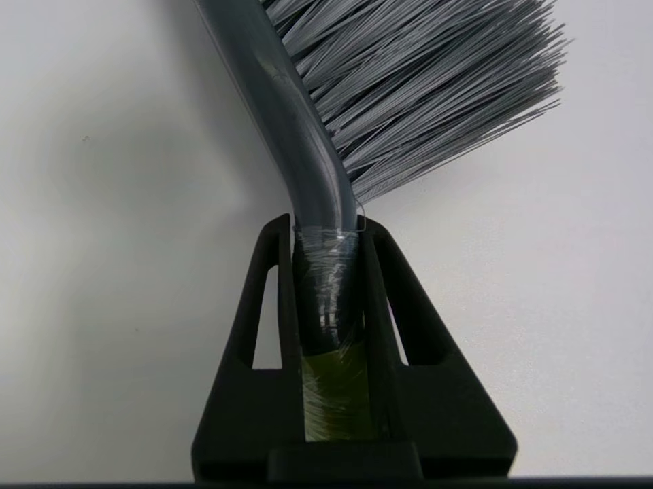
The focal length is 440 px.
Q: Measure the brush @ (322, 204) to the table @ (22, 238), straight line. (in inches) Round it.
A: 4 in
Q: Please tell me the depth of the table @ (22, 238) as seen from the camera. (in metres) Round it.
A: 0.15 m
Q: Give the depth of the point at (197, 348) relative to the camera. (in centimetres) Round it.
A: 14 cm
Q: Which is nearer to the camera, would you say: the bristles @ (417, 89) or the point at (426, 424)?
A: the point at (426, 424)
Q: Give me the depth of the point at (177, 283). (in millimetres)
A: 148 mm
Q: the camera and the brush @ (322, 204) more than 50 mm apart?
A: yes
